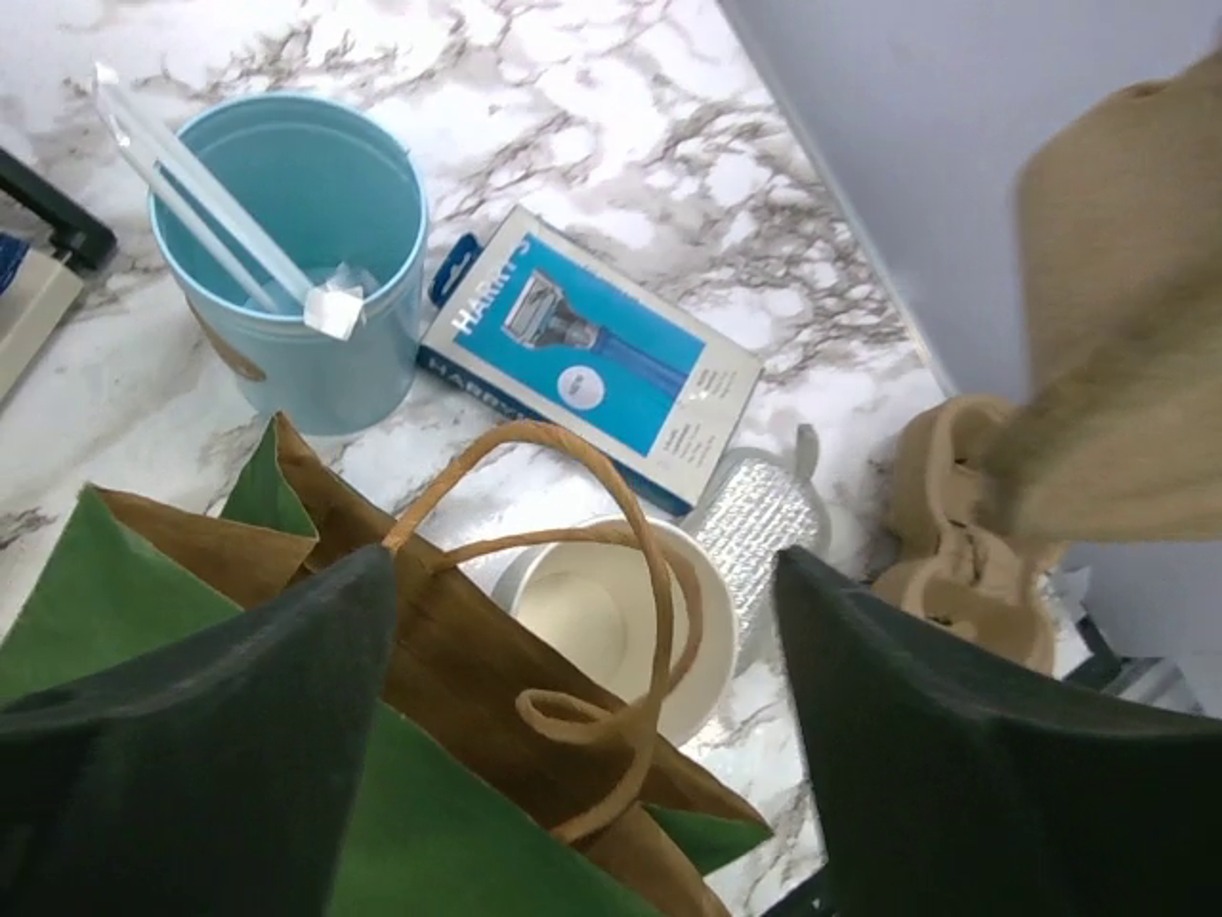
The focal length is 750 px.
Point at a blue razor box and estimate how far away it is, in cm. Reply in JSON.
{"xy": [594, 362], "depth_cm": 45.8}
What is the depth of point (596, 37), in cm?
55.6
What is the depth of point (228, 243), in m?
0.337
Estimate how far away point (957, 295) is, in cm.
57.2
